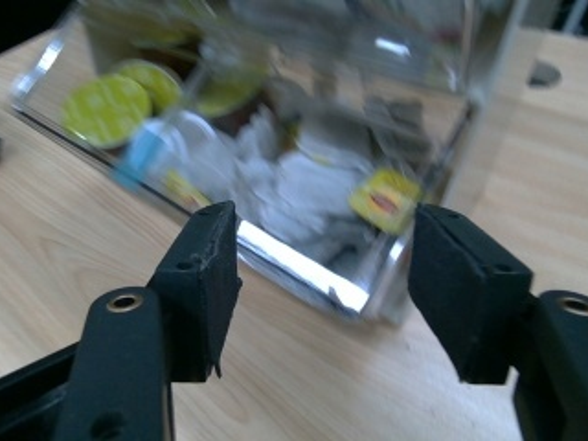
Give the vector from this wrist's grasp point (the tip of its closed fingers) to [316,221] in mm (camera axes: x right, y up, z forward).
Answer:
(3, 6, 77)

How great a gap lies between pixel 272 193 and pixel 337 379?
0.102 m

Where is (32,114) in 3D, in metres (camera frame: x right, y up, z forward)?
(-0.161, 0.065, 0.243)

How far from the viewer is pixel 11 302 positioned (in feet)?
0.838

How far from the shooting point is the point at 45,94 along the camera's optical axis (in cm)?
25.2

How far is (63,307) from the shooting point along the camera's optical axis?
0.250 meters

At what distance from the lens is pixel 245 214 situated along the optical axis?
198 millimetres

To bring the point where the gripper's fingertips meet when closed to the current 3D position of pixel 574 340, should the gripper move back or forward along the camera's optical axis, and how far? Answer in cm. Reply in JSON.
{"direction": "back", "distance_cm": 5.3}

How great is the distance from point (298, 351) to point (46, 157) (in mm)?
287

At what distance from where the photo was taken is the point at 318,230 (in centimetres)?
19.0

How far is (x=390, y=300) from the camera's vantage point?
0.222m

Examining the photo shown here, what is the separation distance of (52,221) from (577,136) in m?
0.408

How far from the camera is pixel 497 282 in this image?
0.072m

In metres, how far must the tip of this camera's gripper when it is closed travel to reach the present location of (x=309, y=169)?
0.092

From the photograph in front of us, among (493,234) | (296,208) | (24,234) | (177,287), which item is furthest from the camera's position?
(24,234)

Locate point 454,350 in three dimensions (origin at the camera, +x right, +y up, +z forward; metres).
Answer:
(0.033, -0.027, 0.082)

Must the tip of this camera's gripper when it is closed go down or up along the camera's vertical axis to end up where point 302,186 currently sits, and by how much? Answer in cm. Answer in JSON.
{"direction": "up", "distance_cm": 2.3}

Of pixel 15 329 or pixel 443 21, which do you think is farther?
pixel 15 329

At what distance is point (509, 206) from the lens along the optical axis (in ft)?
0.889

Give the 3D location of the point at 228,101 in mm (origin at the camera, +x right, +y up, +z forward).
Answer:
(-39, 70, 237)

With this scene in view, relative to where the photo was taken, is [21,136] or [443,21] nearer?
[443,21]

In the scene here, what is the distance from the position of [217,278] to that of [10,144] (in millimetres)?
384

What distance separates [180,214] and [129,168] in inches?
1.31

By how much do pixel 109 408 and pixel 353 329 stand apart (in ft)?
0.619

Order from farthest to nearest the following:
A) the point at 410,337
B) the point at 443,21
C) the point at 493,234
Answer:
the point at 493,234 → the point at 410,337 → the point at 443,21

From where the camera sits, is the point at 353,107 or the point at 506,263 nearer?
the point at 506,263

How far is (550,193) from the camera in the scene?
27.5 cm
